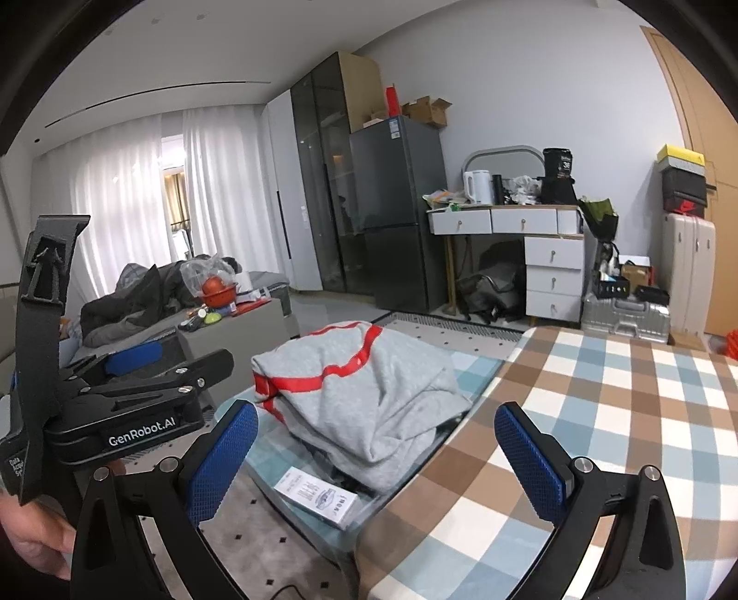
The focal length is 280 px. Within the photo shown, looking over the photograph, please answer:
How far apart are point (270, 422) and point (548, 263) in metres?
1.259

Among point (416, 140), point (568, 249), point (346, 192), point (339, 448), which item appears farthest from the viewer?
point (346, 192)

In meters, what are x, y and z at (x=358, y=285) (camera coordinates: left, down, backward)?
(0.101, -0.223, -1.982)

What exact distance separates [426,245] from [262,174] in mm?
1774

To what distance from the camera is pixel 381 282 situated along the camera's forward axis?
179.5 centimetres

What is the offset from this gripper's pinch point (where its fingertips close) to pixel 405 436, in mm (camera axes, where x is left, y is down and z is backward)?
(-27, 67, -102)

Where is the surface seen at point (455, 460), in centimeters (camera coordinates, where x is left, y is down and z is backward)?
(-7.8, 13.6, -23.8)

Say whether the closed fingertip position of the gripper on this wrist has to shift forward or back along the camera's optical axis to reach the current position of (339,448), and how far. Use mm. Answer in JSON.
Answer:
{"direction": "forward", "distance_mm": 94}

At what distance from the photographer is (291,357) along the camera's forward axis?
0.791 feet

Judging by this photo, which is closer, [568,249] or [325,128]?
[568,249]

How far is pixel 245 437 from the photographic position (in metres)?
0.096

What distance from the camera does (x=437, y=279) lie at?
161.9 cm

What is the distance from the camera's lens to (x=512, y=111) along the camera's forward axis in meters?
1.190

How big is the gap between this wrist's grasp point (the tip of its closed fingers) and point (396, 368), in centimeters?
13.1

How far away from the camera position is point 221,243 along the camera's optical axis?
6.951 feet

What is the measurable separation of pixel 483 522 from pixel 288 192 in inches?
95.30

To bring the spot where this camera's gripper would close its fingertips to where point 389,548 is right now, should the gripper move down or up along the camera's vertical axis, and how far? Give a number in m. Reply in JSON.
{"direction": "down", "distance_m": 0.134}

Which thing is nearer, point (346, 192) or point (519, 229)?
point (519, 229)

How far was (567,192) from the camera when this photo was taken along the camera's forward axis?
980 mm

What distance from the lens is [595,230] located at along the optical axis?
3.339 ft

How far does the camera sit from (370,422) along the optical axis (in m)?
0.207

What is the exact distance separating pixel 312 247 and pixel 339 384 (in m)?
2.041

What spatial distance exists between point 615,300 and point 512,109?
1.225 metres

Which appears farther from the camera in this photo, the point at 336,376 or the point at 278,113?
the point at 278,113

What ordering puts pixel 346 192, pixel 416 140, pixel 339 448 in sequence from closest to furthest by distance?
pixel 339 448
pixel 416 140
pixel 346 192

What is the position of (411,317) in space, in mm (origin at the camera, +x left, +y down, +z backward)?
(-230, 4, -1676)

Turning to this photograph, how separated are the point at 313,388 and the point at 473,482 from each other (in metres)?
0.162
